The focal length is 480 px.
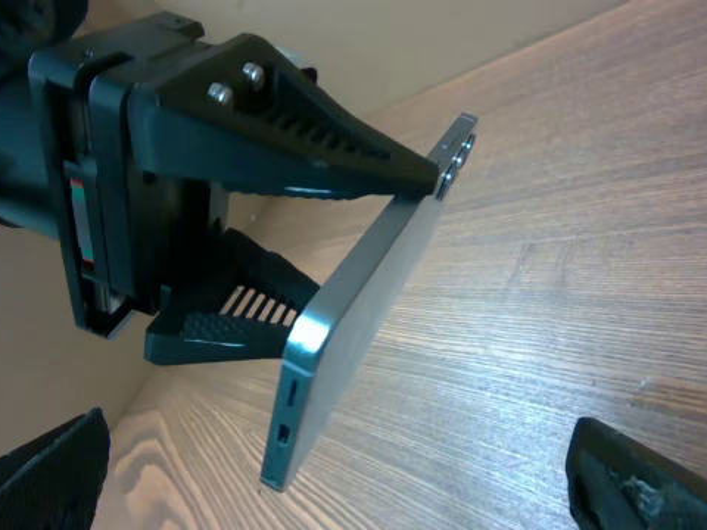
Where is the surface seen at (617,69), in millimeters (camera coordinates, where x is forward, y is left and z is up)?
(405, -222, 164)

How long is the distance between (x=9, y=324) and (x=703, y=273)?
0.786 m

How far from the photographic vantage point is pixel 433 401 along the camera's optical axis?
329 mm

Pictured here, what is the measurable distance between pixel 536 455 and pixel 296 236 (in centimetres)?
48.8

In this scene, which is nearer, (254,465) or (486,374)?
(486,374)

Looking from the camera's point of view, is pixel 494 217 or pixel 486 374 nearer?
pixel 486 374

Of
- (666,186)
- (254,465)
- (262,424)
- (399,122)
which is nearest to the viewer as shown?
(666,186)

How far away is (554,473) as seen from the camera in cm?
24.5

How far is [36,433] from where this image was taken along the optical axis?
669 millimetres

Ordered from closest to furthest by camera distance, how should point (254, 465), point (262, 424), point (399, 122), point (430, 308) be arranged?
point (430, 308)
point (254, 465)
point (262, 424)
point (399, 122)

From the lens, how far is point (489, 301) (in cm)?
34.9

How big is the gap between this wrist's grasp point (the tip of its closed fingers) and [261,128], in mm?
76

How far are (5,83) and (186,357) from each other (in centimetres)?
10.3

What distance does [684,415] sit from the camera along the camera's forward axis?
22.1cm

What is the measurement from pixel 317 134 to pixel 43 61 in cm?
7.1

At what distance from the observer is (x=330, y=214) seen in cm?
64.5

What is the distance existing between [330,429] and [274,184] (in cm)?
30.2

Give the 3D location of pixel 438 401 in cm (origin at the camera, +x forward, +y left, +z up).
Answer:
(32.6, -5.7, -9.2)

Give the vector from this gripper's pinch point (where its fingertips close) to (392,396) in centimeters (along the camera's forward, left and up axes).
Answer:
(26.4, -3.2, -6.4)

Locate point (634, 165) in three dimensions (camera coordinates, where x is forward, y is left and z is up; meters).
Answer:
(0.330, -0.191, 0.068)

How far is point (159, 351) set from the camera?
0.543 feet

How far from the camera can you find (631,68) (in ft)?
1.292

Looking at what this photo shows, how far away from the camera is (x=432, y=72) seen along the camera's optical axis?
2.103ft

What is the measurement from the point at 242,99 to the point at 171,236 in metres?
0.059

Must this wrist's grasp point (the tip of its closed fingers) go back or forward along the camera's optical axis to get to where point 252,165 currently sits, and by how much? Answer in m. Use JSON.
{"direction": "forward", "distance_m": 0.025}

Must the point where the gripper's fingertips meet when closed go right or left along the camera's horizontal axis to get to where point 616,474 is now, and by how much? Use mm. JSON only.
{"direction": "right", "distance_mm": 47}

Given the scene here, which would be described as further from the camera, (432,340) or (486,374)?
(432,340)
